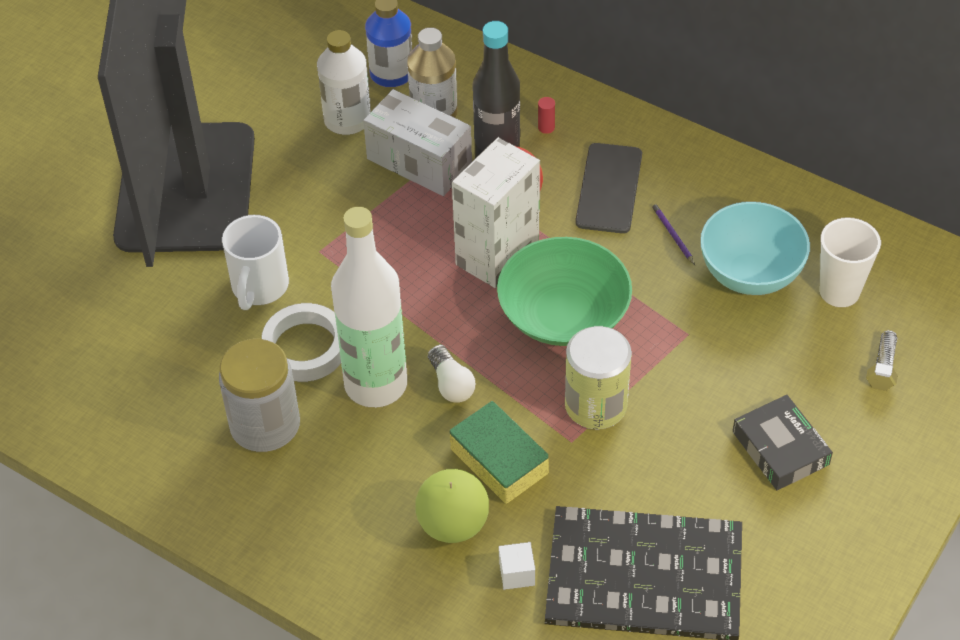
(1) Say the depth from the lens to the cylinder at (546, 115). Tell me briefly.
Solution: Somewhere near 2.42 metres.
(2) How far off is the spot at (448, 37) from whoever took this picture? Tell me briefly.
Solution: Roughly 2.56 metres from the viewpoint.
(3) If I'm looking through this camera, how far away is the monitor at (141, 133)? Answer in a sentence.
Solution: It's roughly 2.08 metres from the lens.
